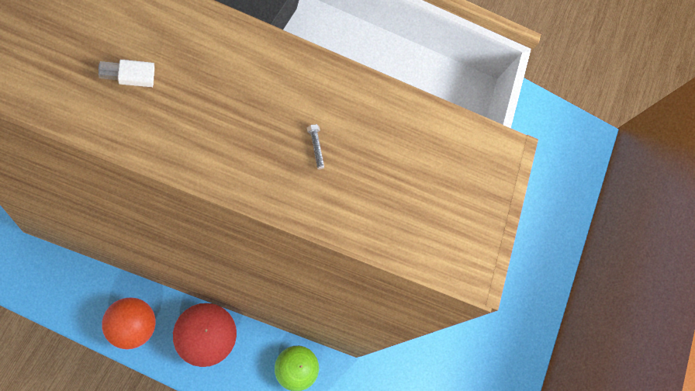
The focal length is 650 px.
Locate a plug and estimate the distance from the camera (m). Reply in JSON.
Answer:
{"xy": [128, 72], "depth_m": 0.512}

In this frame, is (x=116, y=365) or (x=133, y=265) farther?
(x=116, y=365)

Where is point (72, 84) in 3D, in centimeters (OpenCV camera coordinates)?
(-21.6, -8.8, 51.1)

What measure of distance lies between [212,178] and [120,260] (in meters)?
0.39

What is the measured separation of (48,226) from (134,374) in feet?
2.76

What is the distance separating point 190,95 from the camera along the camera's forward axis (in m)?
0.53

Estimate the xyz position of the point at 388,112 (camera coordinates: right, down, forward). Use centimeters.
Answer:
(3.6, -7.3, 57.1)

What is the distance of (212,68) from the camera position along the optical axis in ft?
1.78

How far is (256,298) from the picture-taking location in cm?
78.7

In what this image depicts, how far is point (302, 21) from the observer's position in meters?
0.68

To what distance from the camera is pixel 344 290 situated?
2.038 ft

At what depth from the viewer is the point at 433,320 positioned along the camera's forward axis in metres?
0.61

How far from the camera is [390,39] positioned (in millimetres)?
697

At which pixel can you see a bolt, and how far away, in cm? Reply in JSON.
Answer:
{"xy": [316, 144], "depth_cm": 53.7}

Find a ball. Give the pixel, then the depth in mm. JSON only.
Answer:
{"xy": [128, 323], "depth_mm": 820}

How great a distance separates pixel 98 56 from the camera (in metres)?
0.52

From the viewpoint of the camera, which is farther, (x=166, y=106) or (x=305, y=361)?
(x=305, y=361)

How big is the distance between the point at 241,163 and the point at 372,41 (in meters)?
0.24

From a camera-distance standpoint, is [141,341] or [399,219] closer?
[399,219]

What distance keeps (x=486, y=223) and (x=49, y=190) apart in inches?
16.54
